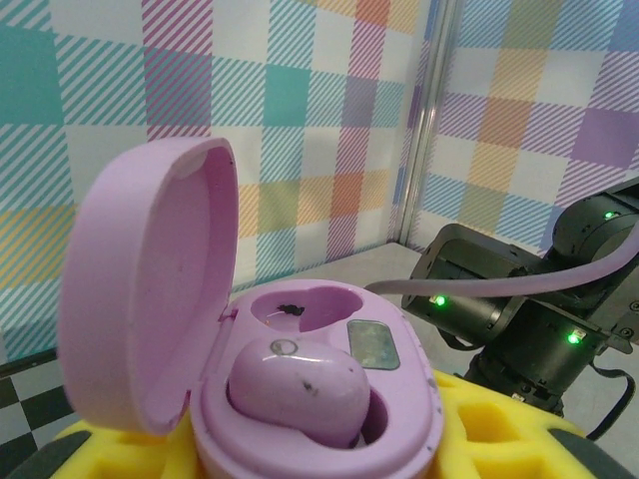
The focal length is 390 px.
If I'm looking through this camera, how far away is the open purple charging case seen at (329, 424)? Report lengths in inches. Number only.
2.2
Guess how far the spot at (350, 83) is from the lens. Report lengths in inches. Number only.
27.3
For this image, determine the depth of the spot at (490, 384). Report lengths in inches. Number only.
10.8
